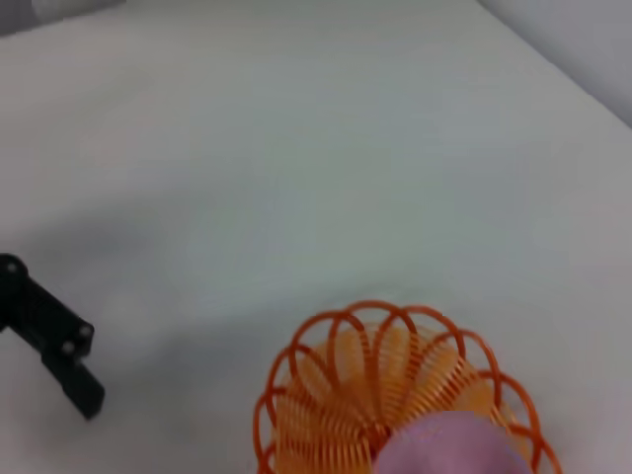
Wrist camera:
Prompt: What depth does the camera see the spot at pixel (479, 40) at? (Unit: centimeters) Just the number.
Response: 53.0

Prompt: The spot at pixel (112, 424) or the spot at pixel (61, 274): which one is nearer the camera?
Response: spot at pixel (112, 424)

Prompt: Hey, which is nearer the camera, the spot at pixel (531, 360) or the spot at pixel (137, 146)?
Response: spot at pixel (531, 360)

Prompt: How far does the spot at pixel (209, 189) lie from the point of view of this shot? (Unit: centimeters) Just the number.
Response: 43.9

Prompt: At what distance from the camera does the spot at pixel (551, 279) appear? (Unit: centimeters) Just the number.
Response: 36.1

